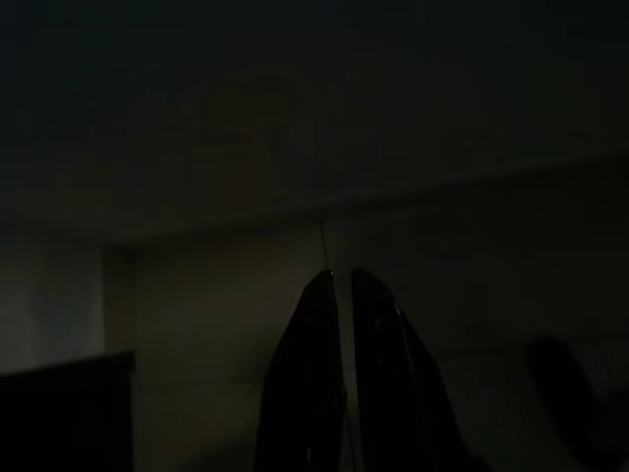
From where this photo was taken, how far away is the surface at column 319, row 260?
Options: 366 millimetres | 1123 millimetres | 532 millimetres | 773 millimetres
773 millimetres

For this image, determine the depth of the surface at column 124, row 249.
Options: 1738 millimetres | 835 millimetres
835 millimetres

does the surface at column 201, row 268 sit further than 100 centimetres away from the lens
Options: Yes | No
No

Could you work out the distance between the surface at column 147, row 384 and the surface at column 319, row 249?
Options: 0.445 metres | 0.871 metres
0.445 metres

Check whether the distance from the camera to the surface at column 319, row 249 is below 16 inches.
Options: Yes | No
No

